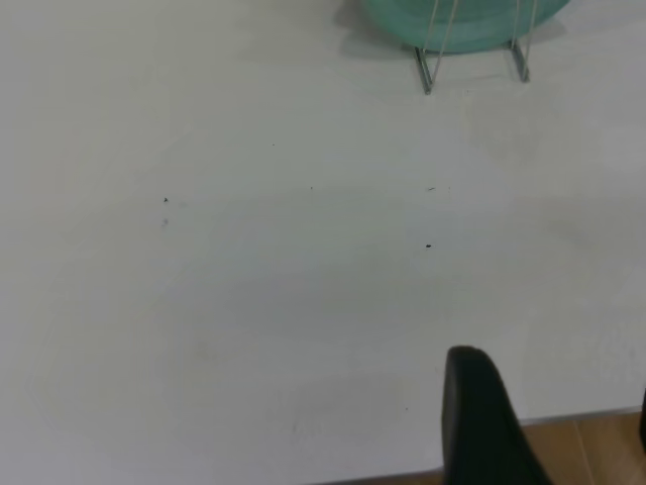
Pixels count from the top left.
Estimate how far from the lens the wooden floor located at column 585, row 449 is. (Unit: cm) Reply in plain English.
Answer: The wooden floor located at column 585, row 449 sits 39.9 cm from the camera.
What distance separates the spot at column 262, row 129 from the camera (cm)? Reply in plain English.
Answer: From the lens, the spot at column 262, row 129 is about 52.5 cm away.
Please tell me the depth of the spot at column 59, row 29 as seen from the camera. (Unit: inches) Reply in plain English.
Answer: Looking through the camera, the spot at column 59, row 29 is about 23.1 in away.
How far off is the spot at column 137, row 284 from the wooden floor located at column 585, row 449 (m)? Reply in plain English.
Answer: The distance from the wooden floor located at column 585, row 449 to the spot at column 137, row 284 is 0.330 m.
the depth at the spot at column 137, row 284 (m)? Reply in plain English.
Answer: The depth of the spot at column 137, row 284 is 0.464 m.
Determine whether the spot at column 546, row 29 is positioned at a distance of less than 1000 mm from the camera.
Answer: yes
